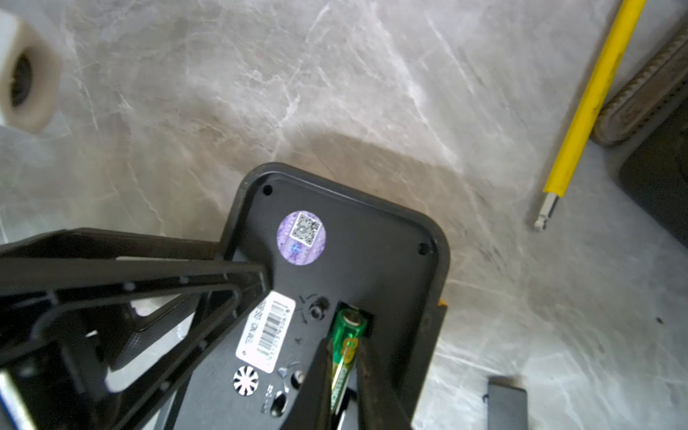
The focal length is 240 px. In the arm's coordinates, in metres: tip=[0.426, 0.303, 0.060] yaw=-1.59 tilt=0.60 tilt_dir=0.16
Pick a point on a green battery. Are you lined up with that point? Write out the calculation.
Green battery: at (348, 326)
Going straight down, the gripper lands at: (346, 345)
Error right in the image ≈ 0.001 m
Error up in the image ≈ 0.007 m
Image right, in the arm's axes = (cos(yaw), sin(yaw)) = (cos(-1.59), sin(-1.59)) = (-0.019, -1.000)
Image up, in the arm's axes = (-sin(yaw), cos(yaw)) = (1.000, -0.019)
Move = error right * image right + error up * image up = 0.001 * (-0.019, -1.000) + 0.007 * (1.000, -0.019) = (0.007, -0.001) m
Goal = tip + move = (0.426, 0.303) + (0.007, -0.001) = (0.433, 0.302) m
Length of the move = sqrt(0.007^2 + (-0.001)^2) = 0.007 m
Lined up (within 0.02 m)? 0.007 < 0.02, so yes
